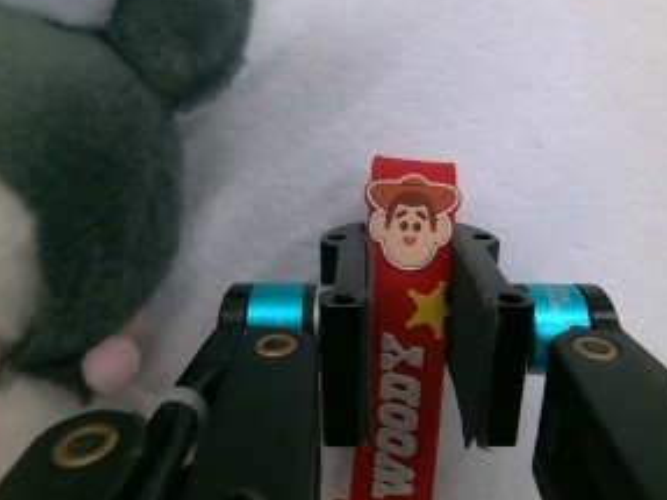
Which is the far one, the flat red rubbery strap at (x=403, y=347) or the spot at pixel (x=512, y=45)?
spot at pixel (x=512, y=45)

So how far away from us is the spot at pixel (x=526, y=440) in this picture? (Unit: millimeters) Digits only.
104

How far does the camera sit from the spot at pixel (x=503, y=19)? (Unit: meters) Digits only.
0.114

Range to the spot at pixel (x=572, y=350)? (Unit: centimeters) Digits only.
6.7

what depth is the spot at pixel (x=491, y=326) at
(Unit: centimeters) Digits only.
6.7

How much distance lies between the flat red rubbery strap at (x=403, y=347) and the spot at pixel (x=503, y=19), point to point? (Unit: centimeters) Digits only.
8.2

